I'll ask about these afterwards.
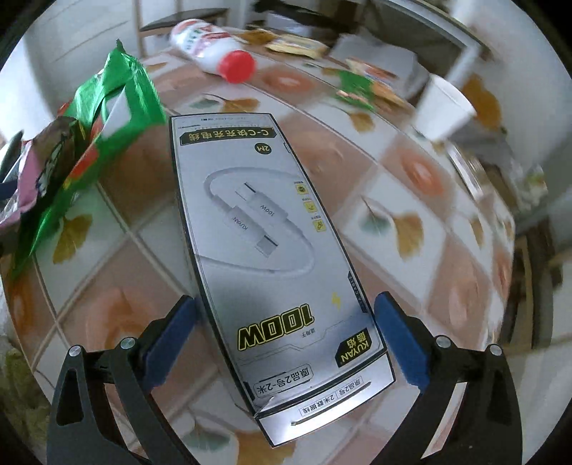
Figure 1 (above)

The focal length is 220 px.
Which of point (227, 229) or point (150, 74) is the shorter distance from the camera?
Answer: That's point (227, 229).
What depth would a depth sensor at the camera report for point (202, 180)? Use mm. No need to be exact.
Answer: I'd estimate 111 millimeters.
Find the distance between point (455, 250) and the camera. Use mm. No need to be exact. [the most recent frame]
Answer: Around 174 millimeters.
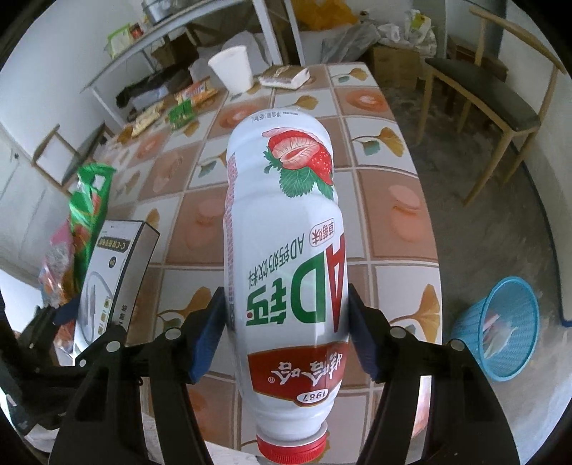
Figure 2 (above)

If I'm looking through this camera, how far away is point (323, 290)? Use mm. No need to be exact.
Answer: Close to 87 millimeters.
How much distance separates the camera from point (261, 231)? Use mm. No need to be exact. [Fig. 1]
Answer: The camera is 108 millimeters from point (261, 231).
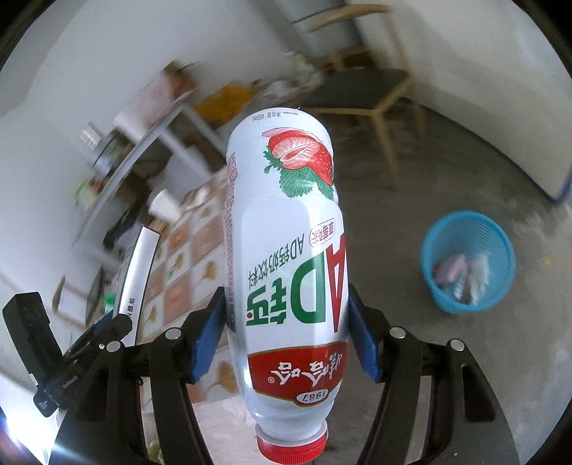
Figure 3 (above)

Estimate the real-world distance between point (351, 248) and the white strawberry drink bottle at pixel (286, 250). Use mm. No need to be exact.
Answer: 766 millimeters or so.
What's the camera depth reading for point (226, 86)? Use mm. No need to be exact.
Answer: 1527 millimeters.
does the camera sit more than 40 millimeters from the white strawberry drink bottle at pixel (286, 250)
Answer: Yes
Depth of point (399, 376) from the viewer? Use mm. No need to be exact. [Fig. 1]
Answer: 117 millimeters, roughly.
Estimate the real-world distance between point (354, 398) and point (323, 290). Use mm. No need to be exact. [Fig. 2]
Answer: Approximately 103 millimeters.
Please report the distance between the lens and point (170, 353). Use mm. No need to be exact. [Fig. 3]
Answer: It's 63 millimeters away.
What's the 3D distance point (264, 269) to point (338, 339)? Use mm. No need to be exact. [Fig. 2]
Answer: Looks like 46 millimeters.
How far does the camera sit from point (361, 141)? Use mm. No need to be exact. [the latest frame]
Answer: About 1113 millimeters from the camera.
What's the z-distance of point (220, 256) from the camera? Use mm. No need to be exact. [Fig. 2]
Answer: It's 198 millimeters away.
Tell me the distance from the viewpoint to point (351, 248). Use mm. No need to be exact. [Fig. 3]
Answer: I'd estimate 810 millimeters.
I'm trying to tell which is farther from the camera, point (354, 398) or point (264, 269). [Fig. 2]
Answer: I think point (354, 398).
